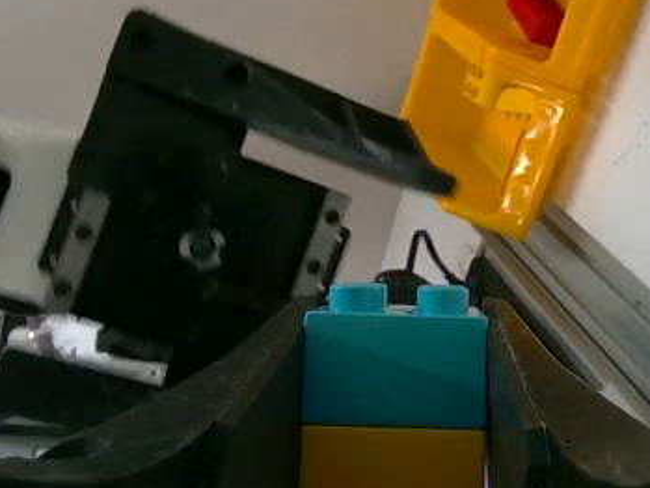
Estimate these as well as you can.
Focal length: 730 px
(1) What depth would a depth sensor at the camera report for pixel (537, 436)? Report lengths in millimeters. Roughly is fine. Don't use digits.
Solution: seventy-eight millimetres
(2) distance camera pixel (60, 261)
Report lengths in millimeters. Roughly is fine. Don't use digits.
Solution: two hundred fifty-five millimetres
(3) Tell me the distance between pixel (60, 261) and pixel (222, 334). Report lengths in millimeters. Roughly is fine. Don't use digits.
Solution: fifty-nine millimetres
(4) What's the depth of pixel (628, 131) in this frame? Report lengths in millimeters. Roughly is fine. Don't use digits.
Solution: four hundred seventy-three millimetres
